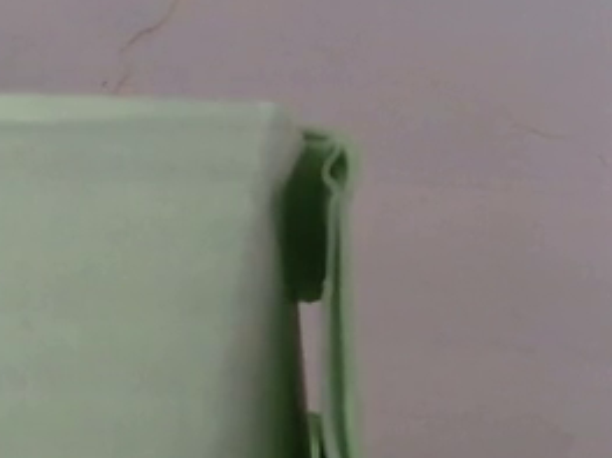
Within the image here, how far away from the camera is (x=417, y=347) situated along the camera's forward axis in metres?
0.187

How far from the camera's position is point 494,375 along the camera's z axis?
18.1 centimetres

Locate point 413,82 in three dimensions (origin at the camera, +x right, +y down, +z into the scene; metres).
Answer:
(0.024, -0.032, 0.208)

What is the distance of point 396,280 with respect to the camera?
19.3 centimetres

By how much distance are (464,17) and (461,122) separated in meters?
0.026

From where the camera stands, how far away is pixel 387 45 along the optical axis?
21.3cm

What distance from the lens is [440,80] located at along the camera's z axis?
207 millimetres

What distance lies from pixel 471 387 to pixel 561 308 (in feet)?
0.079

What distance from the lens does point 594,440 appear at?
173 millimetres

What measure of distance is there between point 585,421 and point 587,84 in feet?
0.236

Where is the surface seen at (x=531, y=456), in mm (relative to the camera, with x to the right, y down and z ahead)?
(44, 44, 174)

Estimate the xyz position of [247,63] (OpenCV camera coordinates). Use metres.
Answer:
(-0.014, -0.038, 0.220)

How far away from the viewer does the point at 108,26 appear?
0.764 ft

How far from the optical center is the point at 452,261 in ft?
0.628

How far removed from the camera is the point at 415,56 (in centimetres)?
21.0
